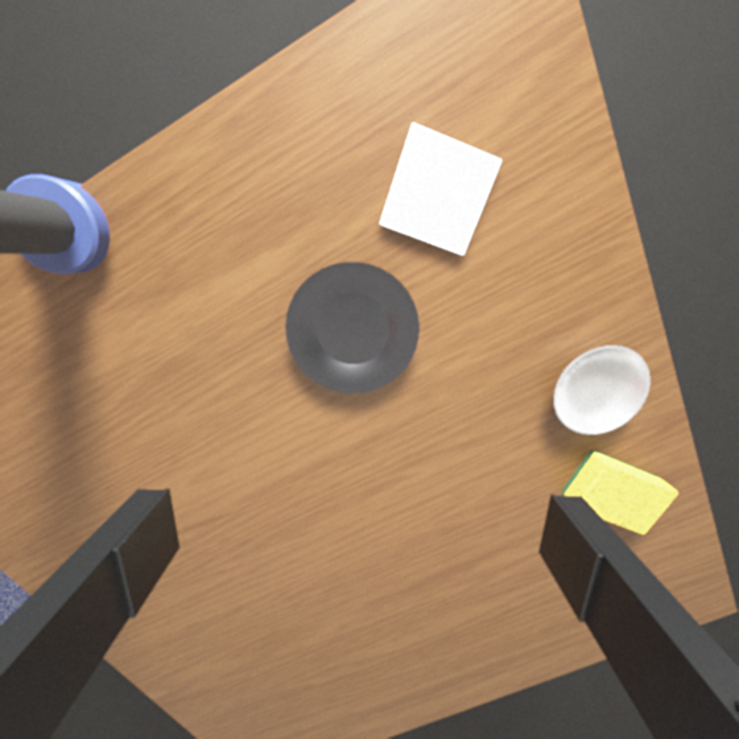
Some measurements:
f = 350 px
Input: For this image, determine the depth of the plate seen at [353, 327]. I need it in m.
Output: around 0.395 metres
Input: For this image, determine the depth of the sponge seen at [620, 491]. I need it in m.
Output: around 0.440 metres
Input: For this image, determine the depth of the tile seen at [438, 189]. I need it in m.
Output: around 0.350 metres
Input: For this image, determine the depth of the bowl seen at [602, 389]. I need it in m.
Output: around 0.428 metres
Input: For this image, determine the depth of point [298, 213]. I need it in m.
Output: around 0.360 metres
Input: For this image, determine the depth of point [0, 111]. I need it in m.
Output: around 0.888 metres
